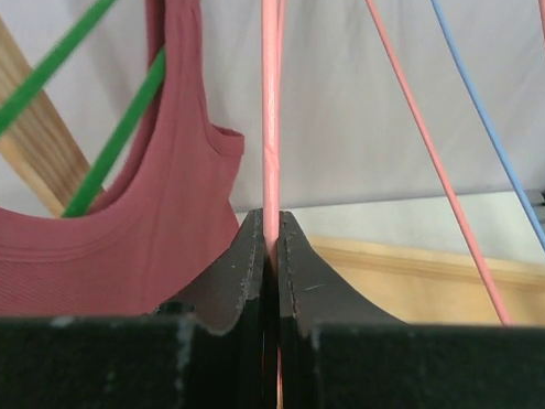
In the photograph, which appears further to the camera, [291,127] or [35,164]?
[291,127]

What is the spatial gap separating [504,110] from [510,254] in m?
0.228

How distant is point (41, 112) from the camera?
0.946ft

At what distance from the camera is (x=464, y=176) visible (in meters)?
0.627

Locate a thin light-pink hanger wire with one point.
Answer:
[270, 83]

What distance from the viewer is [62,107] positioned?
0.461 metres

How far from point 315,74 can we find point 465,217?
306 mm

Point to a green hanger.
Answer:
(112,138)

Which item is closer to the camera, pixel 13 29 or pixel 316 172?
pixel 13 29

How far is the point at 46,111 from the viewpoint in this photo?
295 mm

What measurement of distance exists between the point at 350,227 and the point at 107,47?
0.409 m

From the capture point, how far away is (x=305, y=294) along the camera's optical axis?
0.085m

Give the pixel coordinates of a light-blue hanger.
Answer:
(505, 160)

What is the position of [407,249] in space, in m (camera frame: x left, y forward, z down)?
(-0.190, 0.604, 0.064)

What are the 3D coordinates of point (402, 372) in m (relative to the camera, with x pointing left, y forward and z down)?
(-0.011, 0.036, 0.014)

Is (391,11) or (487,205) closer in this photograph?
(391,11)

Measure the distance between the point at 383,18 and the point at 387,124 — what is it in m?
0.149

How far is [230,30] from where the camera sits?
1.335 ft

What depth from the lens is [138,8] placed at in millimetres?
386

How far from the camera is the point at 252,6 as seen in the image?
38.8 centimetres
